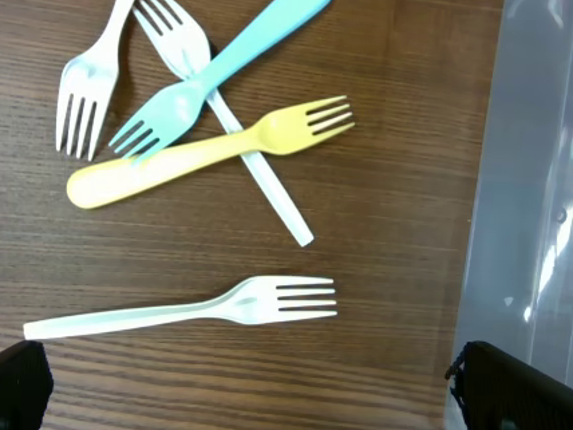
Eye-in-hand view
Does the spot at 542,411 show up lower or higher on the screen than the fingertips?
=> lower
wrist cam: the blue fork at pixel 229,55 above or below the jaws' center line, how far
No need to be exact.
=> up 4 cm
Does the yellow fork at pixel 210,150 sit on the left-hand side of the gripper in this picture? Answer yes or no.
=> yes
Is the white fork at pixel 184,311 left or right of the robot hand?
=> left
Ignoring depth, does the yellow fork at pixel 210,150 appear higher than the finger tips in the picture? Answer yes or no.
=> yes
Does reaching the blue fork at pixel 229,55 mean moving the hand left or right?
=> left
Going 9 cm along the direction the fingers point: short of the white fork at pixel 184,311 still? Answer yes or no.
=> yes
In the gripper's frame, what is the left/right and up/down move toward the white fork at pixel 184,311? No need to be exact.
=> left 4 cm; down 8 cm
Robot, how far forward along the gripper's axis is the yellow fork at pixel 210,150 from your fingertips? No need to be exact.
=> 15 cm
